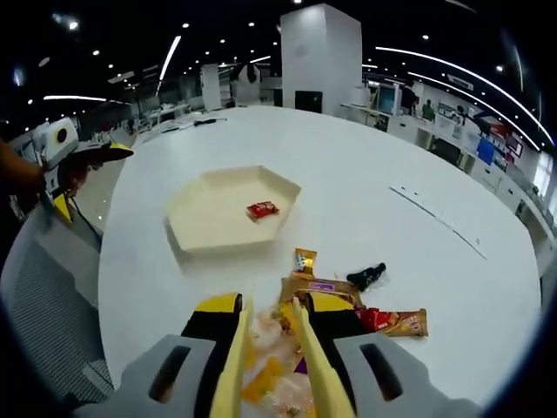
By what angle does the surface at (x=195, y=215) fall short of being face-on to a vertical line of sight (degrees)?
3°.
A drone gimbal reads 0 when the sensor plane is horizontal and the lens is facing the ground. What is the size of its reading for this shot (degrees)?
52°.
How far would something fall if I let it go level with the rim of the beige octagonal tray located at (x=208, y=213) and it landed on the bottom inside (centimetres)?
2.8 cm.
